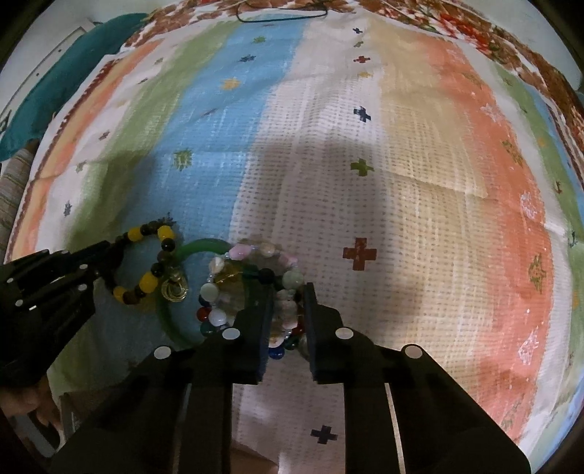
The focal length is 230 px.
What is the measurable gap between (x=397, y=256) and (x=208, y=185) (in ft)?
0.46

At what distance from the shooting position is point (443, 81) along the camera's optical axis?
18.3cm

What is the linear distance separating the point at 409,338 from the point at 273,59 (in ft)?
1.00

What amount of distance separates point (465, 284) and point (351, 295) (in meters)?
0.08

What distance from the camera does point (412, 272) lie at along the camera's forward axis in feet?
0.40

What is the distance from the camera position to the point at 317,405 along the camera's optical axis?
0.10 meters

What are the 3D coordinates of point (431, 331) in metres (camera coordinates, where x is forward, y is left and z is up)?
(0.111, -0.087, -0.058)

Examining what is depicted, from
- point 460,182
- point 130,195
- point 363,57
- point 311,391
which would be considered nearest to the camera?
point 311,391

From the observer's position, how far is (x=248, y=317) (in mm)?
88

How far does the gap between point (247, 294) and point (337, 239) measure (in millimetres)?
62

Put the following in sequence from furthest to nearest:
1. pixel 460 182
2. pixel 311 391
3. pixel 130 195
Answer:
pixel 130 195 → pixel 460 182 → pixel 311 391

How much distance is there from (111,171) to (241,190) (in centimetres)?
17.1

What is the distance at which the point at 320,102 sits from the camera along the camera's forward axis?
165mm

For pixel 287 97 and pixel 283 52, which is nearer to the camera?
pixel 287 97

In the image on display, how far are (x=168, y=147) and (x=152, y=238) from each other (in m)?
0.09

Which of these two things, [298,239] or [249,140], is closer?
[298,239]

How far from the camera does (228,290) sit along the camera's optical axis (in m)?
0.12

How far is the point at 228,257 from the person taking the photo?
128 millimetres

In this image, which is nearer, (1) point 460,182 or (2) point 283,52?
(1) point 460,182

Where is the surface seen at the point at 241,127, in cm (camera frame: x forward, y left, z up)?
(16.8, 4.1, 9.2)

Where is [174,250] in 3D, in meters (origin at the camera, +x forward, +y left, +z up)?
(0.144, 0.083, -0.009)

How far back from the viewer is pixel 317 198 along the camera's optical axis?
14.2 cm

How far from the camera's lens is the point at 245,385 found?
0.370 feet
